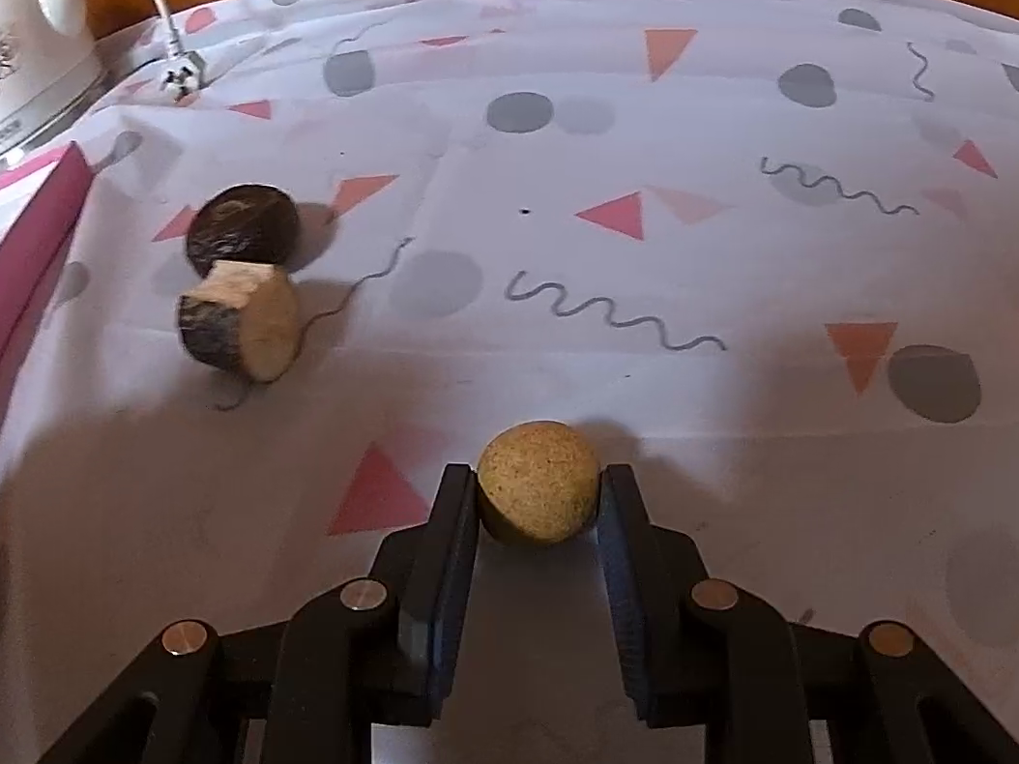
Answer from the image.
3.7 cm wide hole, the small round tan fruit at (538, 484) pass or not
yes
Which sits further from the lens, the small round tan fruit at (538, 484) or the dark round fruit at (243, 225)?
Farther: the dark round fruit
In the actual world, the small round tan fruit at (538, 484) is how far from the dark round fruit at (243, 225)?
Estimated: 13.9 cm.
